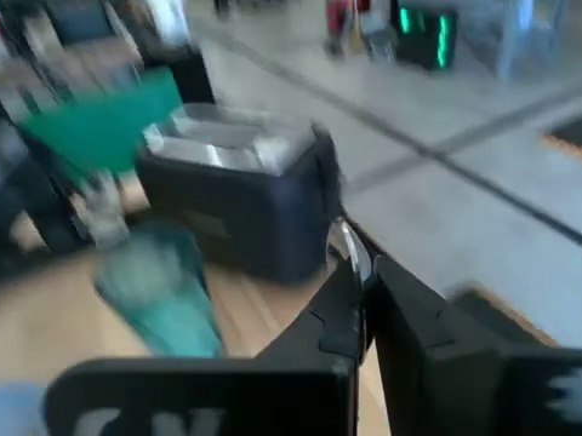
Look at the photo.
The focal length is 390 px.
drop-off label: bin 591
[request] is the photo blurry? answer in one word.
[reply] yes
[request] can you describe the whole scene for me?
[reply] it's a blurry, tilted view over a light wooden table, with a black gripper at the bottom edge. a teal cup-like object and a bulky dark box with a shiny top sit on the table. behind them is a pale grey floor with dark lines across it and some blurred equipment.
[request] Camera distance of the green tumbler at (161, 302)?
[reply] I'd estimate 33.0 centimetres.
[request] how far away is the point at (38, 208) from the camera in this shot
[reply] 55.6 centimetres from the camera.
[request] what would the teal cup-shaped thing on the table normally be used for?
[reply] it looks like a cup or tumbler, which is normally used for holding drinks.
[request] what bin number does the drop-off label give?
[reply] the drop-off label says bin 591.
